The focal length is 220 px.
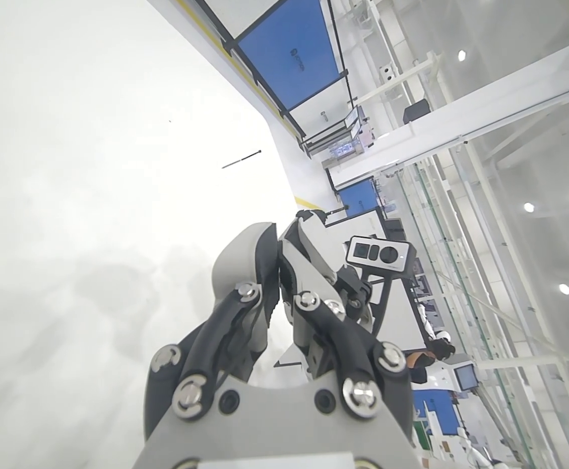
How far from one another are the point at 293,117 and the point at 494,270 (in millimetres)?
3991

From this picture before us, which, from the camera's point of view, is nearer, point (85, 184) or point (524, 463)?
point (85, 184)

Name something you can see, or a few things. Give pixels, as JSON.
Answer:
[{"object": "screen", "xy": [464, 376]}]

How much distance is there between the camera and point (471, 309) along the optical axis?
3.902 m

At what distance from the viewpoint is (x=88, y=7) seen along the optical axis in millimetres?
220

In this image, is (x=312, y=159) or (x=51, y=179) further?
(x=312, y=159)

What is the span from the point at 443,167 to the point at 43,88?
4.720 m

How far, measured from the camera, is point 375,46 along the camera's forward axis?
154.07 inches

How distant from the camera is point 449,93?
352.5 cm

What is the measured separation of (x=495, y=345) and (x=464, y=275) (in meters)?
1.208

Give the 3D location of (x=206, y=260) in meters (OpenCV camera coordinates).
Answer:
(-0.096, 0.032, 0.272)

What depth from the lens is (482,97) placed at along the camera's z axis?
240.6 cm

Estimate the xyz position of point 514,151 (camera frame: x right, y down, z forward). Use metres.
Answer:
(3.178, -1.162, 3.242)

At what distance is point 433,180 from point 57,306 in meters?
4.702

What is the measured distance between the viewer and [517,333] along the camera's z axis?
12.194 feet

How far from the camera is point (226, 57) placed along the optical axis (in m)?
1.760

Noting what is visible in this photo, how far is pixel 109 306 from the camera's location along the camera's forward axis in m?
0.166

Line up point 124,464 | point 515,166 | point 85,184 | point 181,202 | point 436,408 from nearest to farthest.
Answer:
point 124,464, point 85,184, point 181,202, point 436,408, point 515,166
